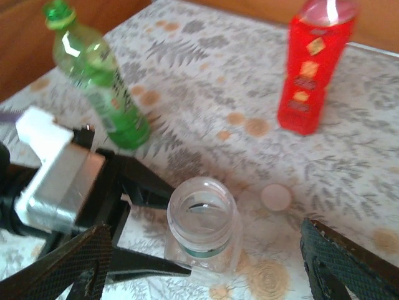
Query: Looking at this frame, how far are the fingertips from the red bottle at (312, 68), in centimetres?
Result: 25.5 centimetres
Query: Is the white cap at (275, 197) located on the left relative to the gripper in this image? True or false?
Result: false
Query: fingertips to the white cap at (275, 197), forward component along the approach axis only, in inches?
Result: 7.5 inches
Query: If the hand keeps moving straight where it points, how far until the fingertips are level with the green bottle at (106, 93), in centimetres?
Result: 23.8 centimetres
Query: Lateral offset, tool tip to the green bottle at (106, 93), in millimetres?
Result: left: 123 millimetres
